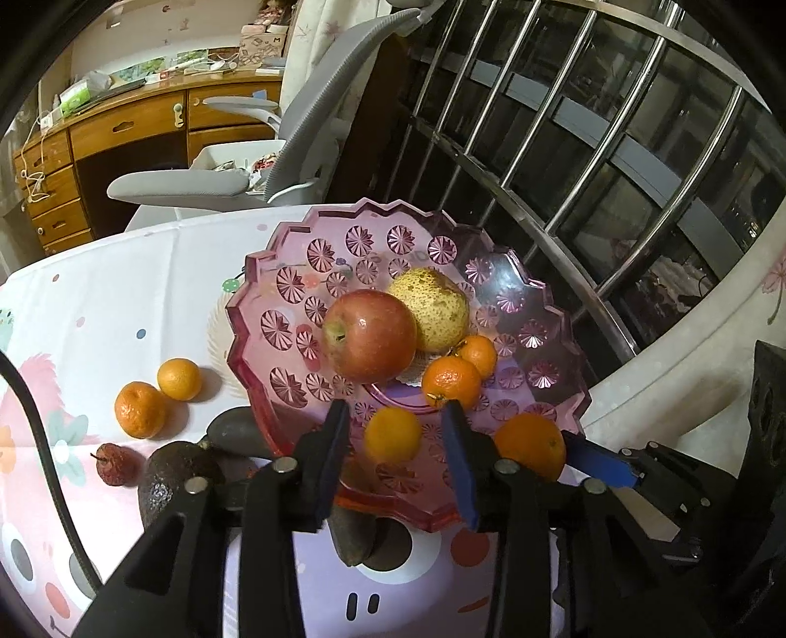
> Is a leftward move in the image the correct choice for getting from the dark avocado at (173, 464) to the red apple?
No
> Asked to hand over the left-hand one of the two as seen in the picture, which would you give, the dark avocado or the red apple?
The dark avocado
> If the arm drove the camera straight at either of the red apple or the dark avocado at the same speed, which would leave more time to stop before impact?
The red apple
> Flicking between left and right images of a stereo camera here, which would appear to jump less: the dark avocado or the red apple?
The red apple
